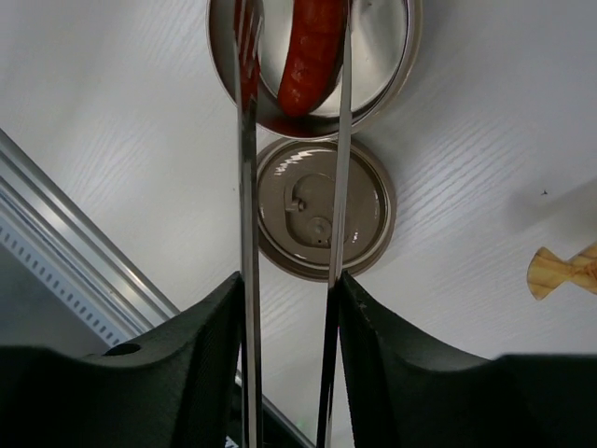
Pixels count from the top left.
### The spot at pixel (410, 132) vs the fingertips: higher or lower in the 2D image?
Higher

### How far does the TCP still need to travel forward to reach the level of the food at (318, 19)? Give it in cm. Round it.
13 centimeters

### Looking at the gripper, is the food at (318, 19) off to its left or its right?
Right

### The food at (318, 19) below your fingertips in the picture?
No

